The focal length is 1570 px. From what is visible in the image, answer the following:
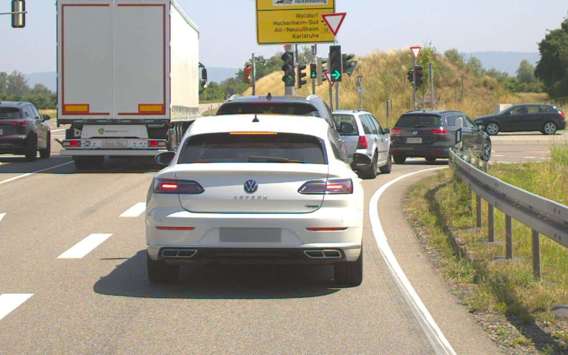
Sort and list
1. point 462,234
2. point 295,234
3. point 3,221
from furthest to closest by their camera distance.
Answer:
point 3,221
point 462,234
point 295,234

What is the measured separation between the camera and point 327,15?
52018 mm

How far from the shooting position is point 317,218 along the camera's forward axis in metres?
12.3

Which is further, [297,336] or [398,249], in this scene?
[398,249]

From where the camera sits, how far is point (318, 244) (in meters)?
12.3

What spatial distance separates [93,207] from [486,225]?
634 cm

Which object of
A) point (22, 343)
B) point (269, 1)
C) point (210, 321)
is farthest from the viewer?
point (269, 1)

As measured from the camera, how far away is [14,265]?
48.9 feet

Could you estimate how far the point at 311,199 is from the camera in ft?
40.7

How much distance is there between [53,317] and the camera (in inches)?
442

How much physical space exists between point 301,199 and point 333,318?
1292 mm

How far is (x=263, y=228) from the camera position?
12389 millimetres

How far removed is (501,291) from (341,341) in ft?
9.01

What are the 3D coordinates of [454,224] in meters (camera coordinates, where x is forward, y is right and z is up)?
(20.23, 2.19, -0.60)

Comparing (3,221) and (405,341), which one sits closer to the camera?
(405,341)

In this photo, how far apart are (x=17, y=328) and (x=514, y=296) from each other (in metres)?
4.09

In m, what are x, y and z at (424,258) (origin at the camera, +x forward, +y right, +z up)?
(15.73, 1.40, -0.80)

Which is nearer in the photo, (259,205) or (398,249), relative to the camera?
(259,205)

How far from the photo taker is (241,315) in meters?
11.4

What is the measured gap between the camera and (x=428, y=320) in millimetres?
11201

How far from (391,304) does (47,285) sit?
2.96 m

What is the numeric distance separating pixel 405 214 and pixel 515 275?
7.79 meters

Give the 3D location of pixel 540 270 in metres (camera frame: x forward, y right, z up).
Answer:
(14.29, 2.33, -0.84)
